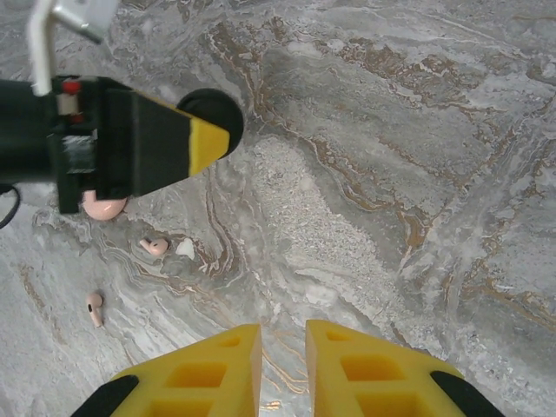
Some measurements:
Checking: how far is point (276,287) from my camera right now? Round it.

Roughly 28 centimeters

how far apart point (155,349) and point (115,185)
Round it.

Roughly 18 centimeters

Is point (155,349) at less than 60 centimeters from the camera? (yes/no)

Yes

